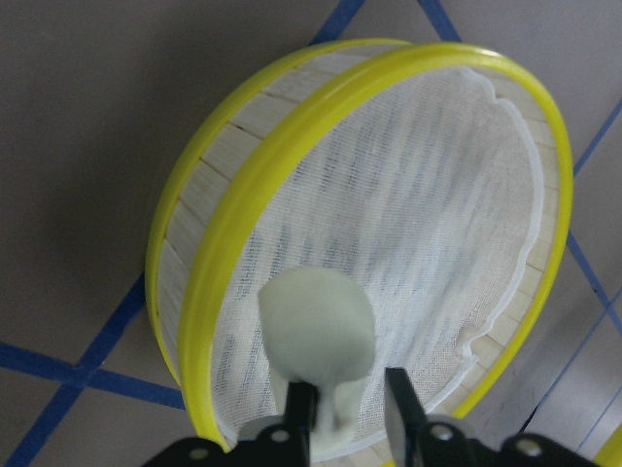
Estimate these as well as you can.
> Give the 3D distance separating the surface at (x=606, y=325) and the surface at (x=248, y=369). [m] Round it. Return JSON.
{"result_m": 0.48}
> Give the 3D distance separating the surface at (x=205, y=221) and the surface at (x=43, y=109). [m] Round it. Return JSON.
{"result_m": 0.07}
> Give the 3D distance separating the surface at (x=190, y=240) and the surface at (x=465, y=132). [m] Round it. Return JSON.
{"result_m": 0.14}
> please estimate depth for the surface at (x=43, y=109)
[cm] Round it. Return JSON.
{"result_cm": 15}
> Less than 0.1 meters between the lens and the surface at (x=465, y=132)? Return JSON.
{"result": false}
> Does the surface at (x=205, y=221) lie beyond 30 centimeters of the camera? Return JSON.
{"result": false}
